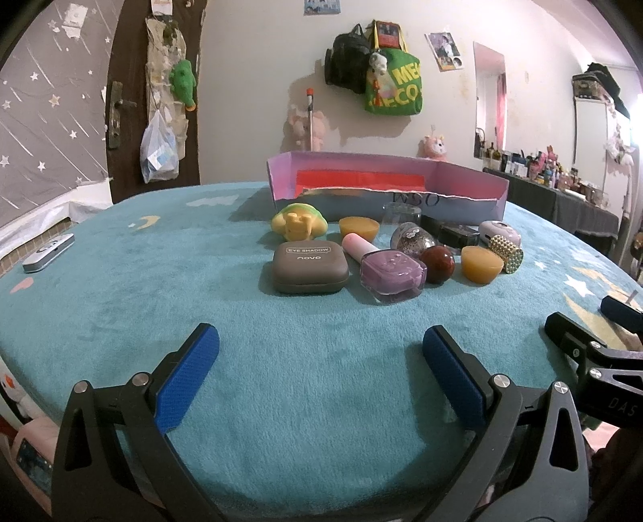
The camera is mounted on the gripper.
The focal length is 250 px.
Which way does the dark red ball slide in the picture if it's pulled toward the yellow-green toy, right or left?
=> left
If a scanner swept across the photo starting from its right edge, which would it reach first, the glittery egg at (412, 241) or the yellow-green toy?
=> the glittery egg
If the goal is to get the dark red ball nearer the photo's vertical midline, should I tap its left or right side?
=> right
